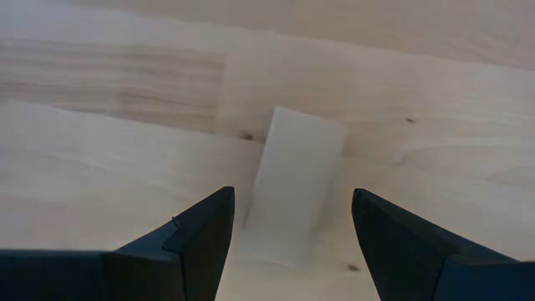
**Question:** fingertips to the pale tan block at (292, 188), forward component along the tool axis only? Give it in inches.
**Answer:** 0.7 inches.

